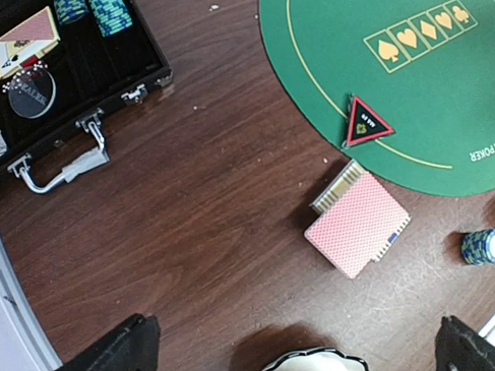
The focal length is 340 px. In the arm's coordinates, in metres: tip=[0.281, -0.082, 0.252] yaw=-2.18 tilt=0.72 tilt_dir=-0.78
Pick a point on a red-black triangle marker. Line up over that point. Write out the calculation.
Red-black triangle marker: pixel (366, 127)
Spot straight below the gripper: (255, 283)
Offset right in the image ≈ 0.117 m
Offset up in the image ≈ 0.168 m
Image right, in the arm's axes = (cos(yaw), sin(yaw)) = (cos(-2.18), sin(-2.18)) = (-0.572, -0.820)
Image up, in the arm's axes = (-sin(yaw), cos(yaw)) = (0.820, -0.572)
Move = offset right × image right + offset up × image up = 0.117 × (-0.572, -0.820) + 0.168 × (0.820, -0.572) = (0.071, -0.192) m
Goal = tip + move = (0.281, -0.082) + (0.071, -0.192) = (0.352, -0.274) m
Distance to move = √(0.071² + (-0.192)²) = 0.205 m
Lined up already (within 0.02 m)? 0.205 ≥ 0.02, so no
